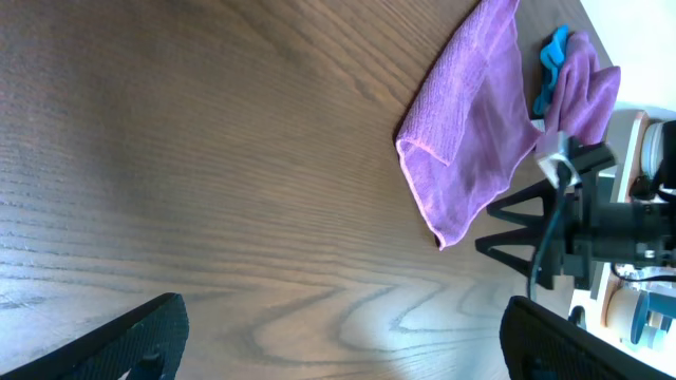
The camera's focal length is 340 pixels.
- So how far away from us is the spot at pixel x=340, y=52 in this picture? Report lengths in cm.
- Around 29 centimeters.
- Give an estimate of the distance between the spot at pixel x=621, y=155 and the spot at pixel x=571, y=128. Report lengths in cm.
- Around 77 centimeters.
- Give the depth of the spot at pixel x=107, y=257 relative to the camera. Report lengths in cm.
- Around 20 centimeters.
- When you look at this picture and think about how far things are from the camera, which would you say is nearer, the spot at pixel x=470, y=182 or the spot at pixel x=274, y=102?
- The spot at pixel x=274, y=102.
